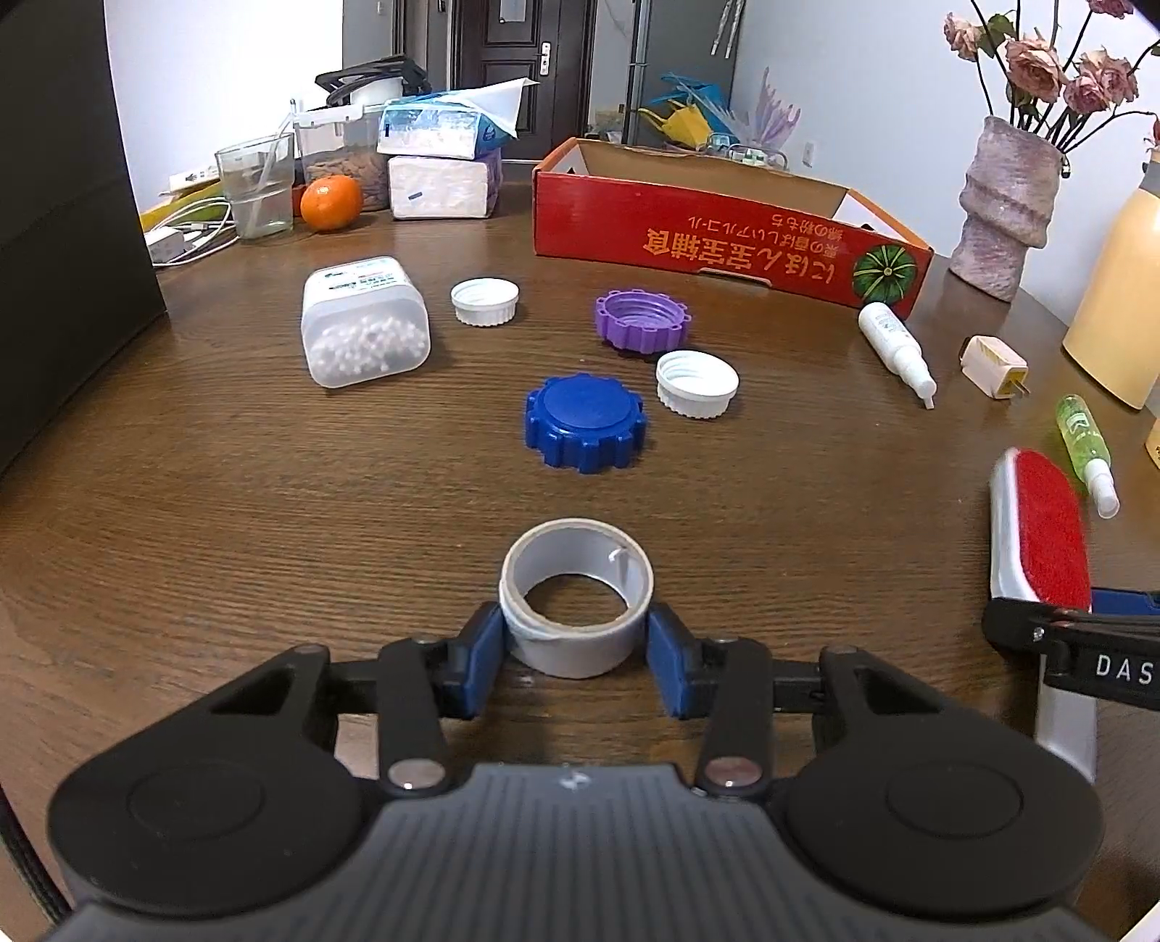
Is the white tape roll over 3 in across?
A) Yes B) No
B
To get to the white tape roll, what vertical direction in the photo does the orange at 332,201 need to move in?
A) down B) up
A
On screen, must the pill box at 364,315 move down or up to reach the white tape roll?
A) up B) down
B
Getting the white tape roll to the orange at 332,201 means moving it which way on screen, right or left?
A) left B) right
A
